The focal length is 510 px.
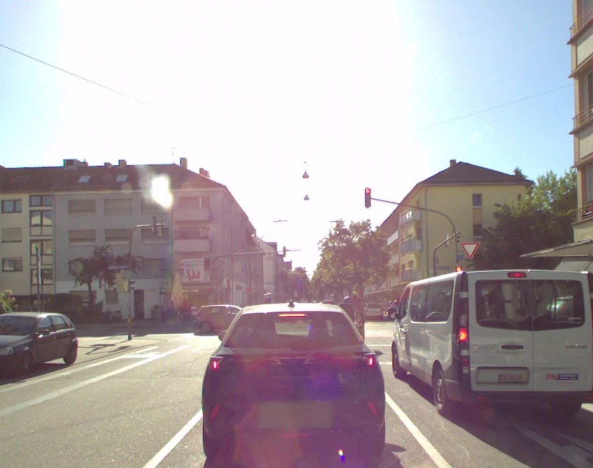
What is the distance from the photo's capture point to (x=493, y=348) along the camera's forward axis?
6106mm

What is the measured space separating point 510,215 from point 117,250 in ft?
115

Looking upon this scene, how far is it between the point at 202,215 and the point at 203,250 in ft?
10.1

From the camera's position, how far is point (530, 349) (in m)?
6.10

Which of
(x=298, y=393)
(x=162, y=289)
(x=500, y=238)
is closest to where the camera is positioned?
(x=298, y=393)

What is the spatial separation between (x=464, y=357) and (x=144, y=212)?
45247 millimetres

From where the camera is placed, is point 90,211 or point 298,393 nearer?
point 298,393

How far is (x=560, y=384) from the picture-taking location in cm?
602

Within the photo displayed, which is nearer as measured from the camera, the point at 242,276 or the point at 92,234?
the point at 92,234

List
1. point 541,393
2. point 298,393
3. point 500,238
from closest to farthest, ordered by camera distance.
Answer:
point 298,393 < point 541,393 < point 500,238

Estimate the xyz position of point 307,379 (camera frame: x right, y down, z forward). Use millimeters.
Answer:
(94, 1306, 4487)

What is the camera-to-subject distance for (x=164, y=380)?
10.2 metres

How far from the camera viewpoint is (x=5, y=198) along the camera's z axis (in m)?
48.9

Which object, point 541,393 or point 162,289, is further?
point 162,289

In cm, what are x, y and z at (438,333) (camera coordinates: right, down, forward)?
(196, 138, 691)

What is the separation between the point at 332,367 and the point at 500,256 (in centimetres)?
4073

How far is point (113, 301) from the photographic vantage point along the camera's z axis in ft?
155

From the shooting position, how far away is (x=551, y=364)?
6.05 metres

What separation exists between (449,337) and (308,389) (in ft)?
8.98

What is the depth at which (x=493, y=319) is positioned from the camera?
6.26 metres

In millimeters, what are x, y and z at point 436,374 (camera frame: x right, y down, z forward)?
(1970, 1968, 6968)

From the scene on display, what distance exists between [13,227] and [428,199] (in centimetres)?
3874

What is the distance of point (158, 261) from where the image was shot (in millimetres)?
47727
